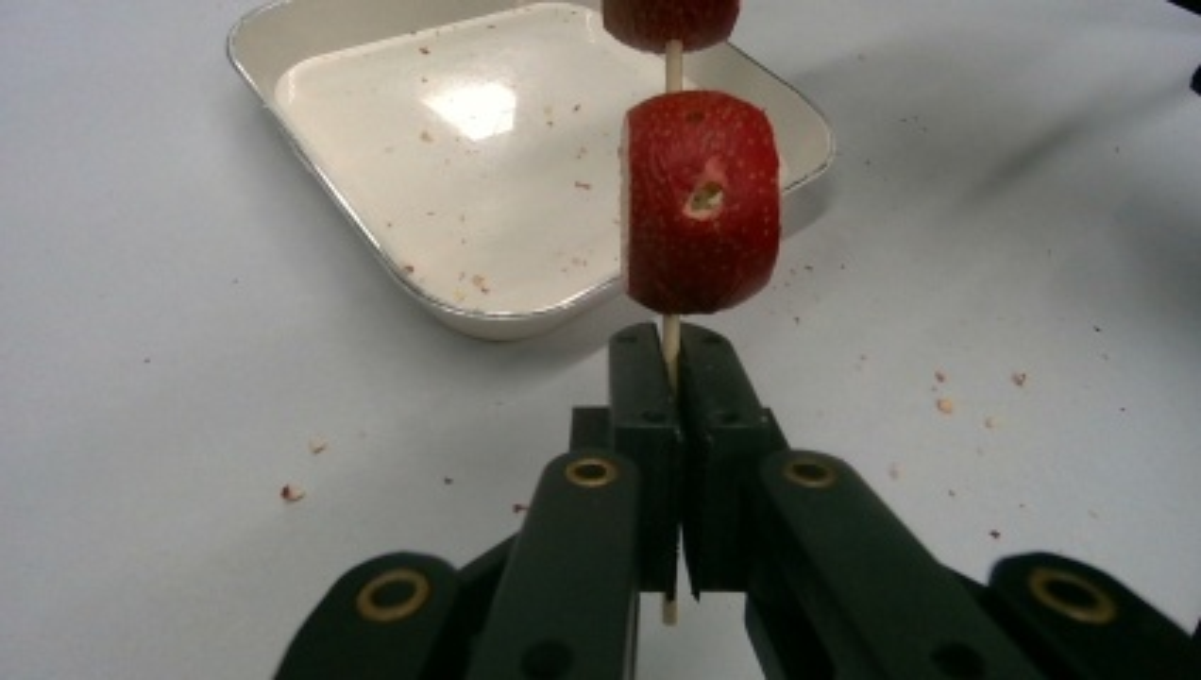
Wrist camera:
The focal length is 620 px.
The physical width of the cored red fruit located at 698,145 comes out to 2 cm.
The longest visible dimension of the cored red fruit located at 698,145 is 3 cm.
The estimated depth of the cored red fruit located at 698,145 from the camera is 7 cm.
